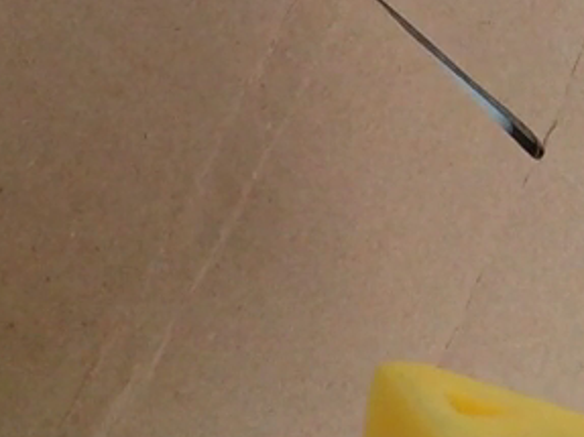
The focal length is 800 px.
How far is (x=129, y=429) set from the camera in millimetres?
110

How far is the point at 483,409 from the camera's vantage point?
0.278 ft

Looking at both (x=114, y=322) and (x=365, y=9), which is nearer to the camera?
(x=114, y=322)

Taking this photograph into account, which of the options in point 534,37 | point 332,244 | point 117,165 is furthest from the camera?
point 534,37

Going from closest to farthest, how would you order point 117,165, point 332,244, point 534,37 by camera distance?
point 117,165 → point 332,244 → point 534,37

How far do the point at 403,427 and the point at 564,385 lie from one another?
98mm

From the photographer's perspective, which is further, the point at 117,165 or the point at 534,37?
the point at 534,37

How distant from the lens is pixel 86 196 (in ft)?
0.336

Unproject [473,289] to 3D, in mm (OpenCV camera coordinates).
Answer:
(32, 13, 155)

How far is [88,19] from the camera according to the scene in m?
0.101

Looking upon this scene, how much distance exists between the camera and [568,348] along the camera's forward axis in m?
0.175

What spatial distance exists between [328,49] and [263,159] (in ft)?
0.072

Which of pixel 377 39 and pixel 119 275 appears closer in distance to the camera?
pixel 119 275

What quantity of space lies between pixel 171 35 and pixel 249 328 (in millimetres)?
45

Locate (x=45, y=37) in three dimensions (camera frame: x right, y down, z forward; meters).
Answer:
(-0.031, -0.023, 0.097)

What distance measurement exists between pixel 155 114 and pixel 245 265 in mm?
27

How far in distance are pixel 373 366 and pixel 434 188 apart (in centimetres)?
3.3

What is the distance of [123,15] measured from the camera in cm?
10.4

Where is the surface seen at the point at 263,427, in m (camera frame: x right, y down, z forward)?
(-0.005, 0.032, 0.125)

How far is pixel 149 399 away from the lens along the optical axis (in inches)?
4.39

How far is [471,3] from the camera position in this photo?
0.150 metres

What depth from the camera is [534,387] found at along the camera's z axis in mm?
168

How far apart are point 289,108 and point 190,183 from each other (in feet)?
0.071
